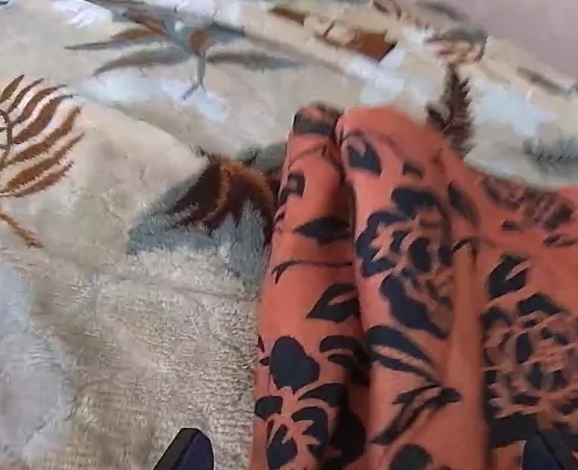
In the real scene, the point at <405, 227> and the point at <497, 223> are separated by 0.074 m, point to point.
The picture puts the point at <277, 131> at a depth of 0.280 m.
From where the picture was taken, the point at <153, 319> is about 0.165 m away.
